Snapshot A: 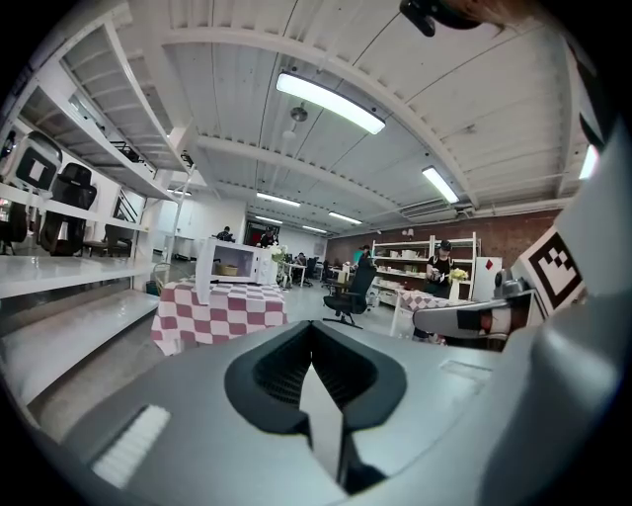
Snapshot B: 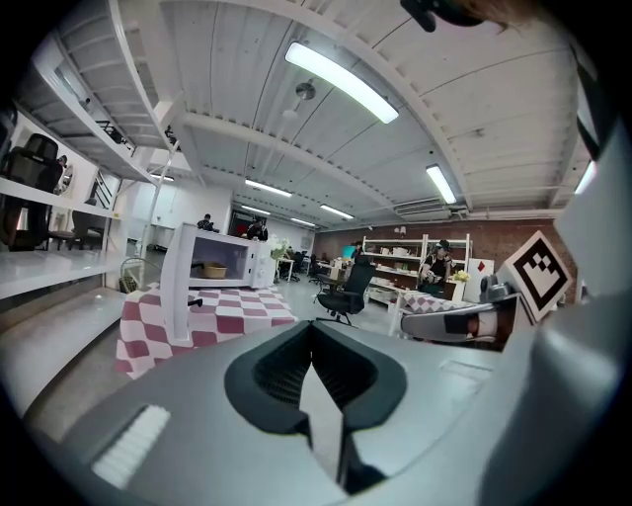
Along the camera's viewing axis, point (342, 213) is 14.6 feet out.
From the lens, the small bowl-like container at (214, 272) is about 2.0 feet away.
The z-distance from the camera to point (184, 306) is 0.7 feet.
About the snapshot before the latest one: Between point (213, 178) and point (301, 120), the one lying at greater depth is point (213, 178).
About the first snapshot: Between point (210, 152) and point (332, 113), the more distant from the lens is point (210, 152).
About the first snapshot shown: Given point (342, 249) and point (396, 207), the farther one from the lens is point (342, 249).
